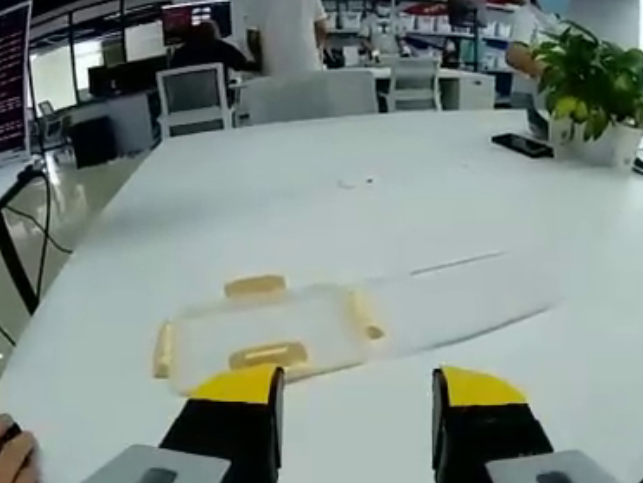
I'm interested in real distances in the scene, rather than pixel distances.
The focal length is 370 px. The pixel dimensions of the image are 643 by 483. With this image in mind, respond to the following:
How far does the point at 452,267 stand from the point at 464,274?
0.018 metres

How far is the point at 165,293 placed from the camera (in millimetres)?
389

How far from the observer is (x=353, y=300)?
363 millimetres

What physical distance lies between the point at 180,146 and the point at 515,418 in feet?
3.512

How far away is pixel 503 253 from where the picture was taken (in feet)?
1.340

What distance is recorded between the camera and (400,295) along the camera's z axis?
365mm

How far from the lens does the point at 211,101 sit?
2225mm

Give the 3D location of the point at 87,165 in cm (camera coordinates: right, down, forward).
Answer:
(-305.5, -87.0, 395.5)

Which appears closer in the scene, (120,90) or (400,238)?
(400,238)

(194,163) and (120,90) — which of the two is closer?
(194,163)

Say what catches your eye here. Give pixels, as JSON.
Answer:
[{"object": "clear food container", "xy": [263, 331]}]

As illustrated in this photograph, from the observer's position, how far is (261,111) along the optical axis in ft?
3.839

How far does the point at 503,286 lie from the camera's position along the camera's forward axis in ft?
1.160

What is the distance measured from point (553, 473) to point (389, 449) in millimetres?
195

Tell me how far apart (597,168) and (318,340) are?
73.6 cm

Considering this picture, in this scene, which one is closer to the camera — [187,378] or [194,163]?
[187,378]

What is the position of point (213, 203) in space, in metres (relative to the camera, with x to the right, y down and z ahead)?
(-0.184, -0.061, 0.602)

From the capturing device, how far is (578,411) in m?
0.208
